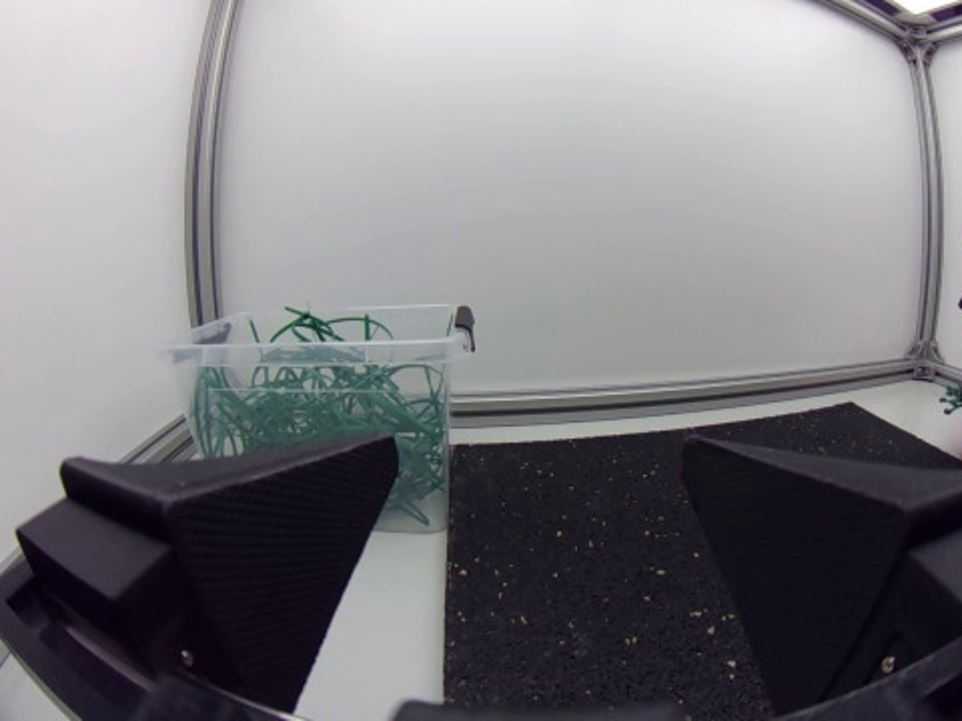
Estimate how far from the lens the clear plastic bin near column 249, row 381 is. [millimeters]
299

